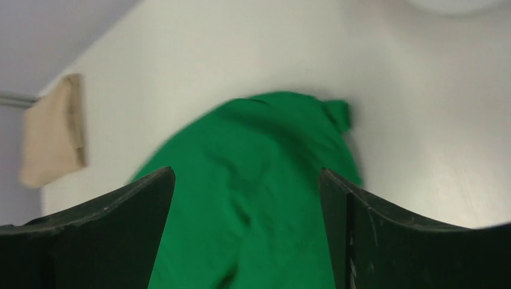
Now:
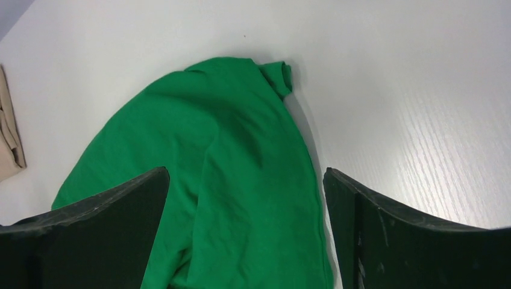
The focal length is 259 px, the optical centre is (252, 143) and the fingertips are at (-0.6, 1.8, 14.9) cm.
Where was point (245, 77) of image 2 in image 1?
[307, 111]
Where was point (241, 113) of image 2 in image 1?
[300, 142]
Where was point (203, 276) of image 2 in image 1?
out of view
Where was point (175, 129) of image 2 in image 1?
[233, 149]
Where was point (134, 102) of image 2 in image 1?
[198, 121]
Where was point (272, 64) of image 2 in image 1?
[333, 102]
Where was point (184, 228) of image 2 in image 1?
[230, 249]
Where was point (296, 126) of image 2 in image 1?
[352, 161]
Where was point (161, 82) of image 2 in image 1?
[226, 108]
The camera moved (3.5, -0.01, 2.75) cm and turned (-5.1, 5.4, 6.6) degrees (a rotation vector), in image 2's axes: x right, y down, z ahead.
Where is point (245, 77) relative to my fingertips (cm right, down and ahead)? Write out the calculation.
Match in image 1: (307, 111)
Lens distortion: small
Without the rotation = (307, 111) rotated by (5.1, -5.4, -6.6) degrees = (277, 83)
Shift in x = 277 − 245 = 32 px
Pixels from centre = 277 − 252 = 25 px
Depth = (focal length × move right − pixels from centre × move ahead) / shift = (259 × 3.5 − 25 × 2.75) / 32 = (906.5 − 68.75) / 32 = 837.75 / 32 = 26.2 cm
Right of the camera = (x − centre x) × depth / focal length = (245 − 252) × 26.2 / 259 = -0.7 cm
Down from the camera = (y − centre y) × depth / focal length = (77 − 143) × 26.2 / 259 = -6.7 cm
From the fingertips = (right, down, depth) − fingertips = (-0.7, -6.7, 26.2) − (-0.6, 1.8, 14.9) = (-0.1, -8.5, 11.3) cm
Between the fingers? no
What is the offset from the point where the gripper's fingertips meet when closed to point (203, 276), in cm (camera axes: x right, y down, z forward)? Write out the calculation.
Match in image 1: out of view, so can't triangulate
Estimated depth ≈ 29.8 cm
Right of the camera ≈ -5.7 cm
Down from the camera ≈ 15.5 cm
From the fingertips = (right, down, depth) − fingertips = (-5.7, 15.5, 29.8) − (-0.6, 1.8, 14.9) = (-5.1, 13.7, 14.9) cm
Between the fingers? no
